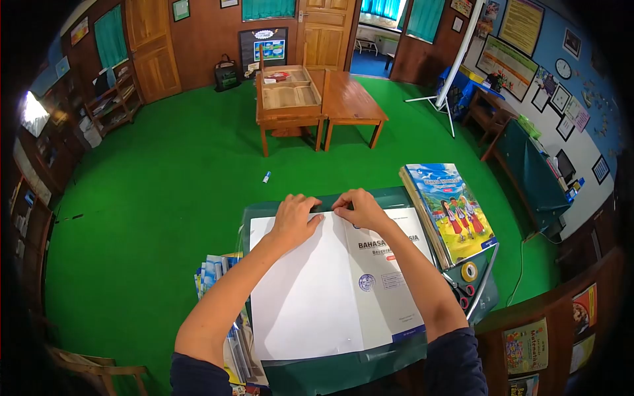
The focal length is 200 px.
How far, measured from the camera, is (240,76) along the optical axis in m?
2.160

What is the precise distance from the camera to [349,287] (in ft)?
1.172

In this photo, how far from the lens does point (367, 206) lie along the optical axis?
37.7cm

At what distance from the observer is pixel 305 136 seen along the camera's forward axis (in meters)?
1.666

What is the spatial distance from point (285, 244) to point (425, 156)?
1.785m

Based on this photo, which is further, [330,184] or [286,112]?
[330,184]

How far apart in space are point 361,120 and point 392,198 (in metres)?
1.025

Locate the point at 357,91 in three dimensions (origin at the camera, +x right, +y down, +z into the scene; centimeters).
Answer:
(33.5, -98.1, 160.8)

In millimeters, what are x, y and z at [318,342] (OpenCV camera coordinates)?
(-3, 253, 296)

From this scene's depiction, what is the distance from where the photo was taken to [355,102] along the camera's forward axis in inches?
58.82

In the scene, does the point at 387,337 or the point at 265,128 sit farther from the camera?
the point at 265,128

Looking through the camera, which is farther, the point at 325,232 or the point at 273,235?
the point at 325,232

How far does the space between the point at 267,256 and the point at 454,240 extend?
0.412m

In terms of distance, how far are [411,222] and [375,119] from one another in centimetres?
117.9

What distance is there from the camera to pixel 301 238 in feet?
1.181

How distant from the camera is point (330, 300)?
34.3 centimetres

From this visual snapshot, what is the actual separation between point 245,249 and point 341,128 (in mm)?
1632

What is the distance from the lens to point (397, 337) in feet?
0.990

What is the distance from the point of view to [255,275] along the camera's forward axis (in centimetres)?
29.2

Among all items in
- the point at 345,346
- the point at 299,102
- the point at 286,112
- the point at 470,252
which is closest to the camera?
the point at 345,346

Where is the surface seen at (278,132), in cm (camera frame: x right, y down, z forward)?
(-33.3, -54.3, 153.7)

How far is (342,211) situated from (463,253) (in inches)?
12.16

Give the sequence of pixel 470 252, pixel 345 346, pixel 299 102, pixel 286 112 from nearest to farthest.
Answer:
pixel 345 346 < pixel 470 252 < pixel 286 112 < pixel 299 102
